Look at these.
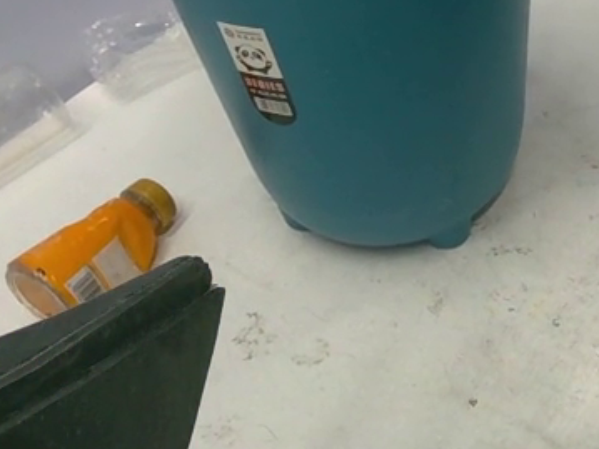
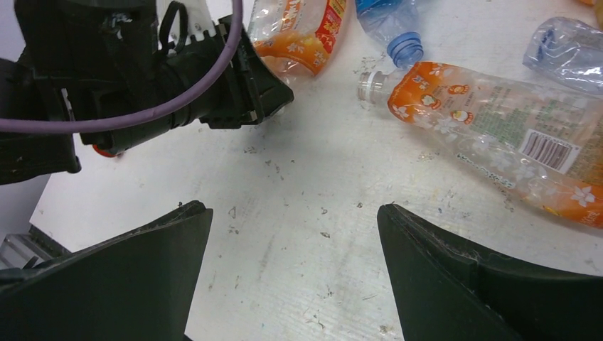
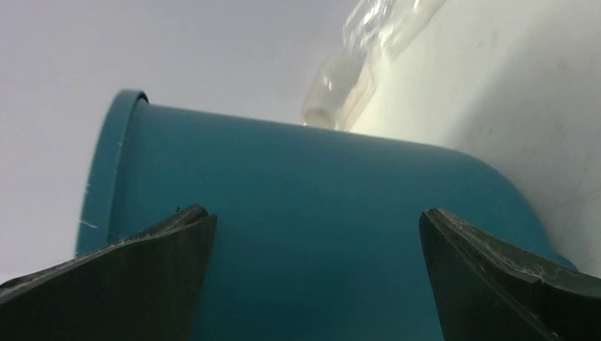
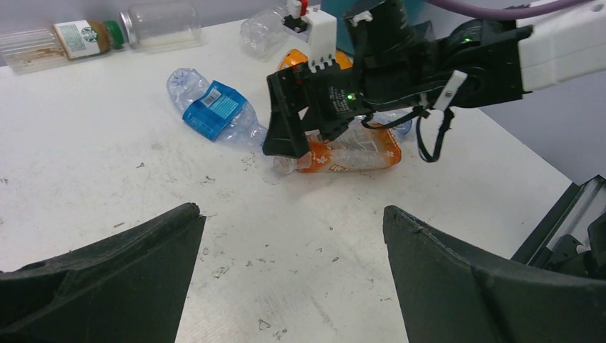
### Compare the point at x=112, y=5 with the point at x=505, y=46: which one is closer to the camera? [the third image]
point at x=505, y=46

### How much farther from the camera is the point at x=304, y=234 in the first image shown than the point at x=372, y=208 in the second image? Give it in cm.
26.8

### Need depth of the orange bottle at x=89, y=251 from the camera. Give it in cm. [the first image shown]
53.1

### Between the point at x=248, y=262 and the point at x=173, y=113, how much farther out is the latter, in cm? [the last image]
11.3

